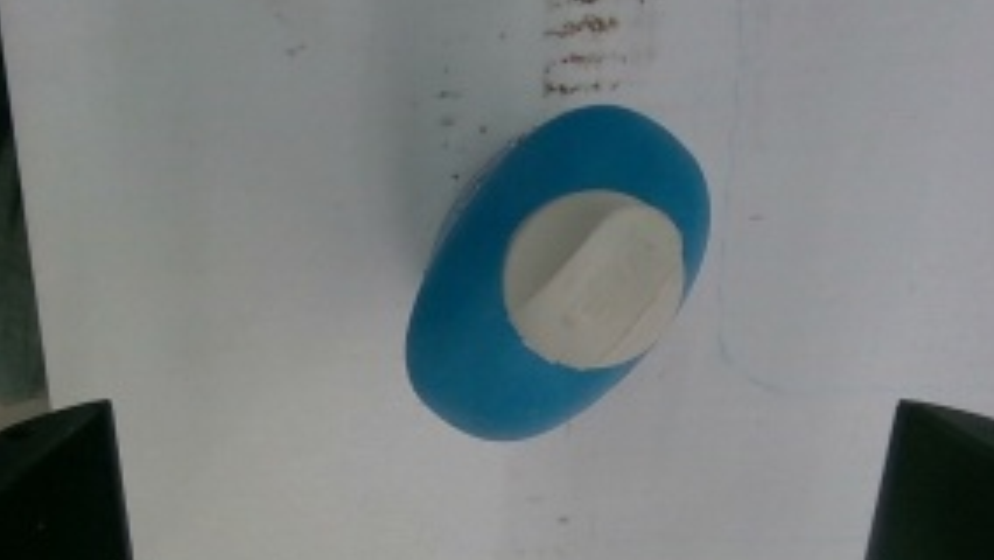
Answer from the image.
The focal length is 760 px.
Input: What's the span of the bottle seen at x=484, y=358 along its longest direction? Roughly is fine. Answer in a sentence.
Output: Tip to tip, the bottle seen at x=484, y=358 measures about 3 inches.
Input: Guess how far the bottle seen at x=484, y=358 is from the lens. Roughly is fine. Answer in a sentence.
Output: The depth of the bottle seen at x=484, y=358 is 6 inches.
